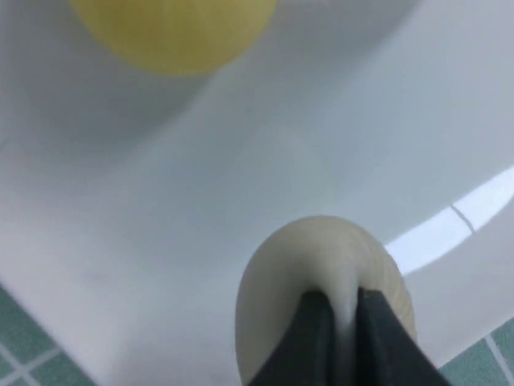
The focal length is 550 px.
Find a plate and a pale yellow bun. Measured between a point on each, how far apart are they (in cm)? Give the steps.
Plate: pixel (472, 84), depth ≈ 19.0 cm
Pale yellow bun: pixel (166, 10), depth ≈ 12.1 cm
Gap across the image ≈ 8.6 cm
Depth gap = 19.0 - 12.1 = 6.9 cm
Distance = √(gap across the image² + depth gap²) = √(8.6² + 6.9²) = 11.0 cm
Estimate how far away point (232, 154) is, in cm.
17.8
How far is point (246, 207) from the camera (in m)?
0.183
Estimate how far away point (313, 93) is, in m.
0.180
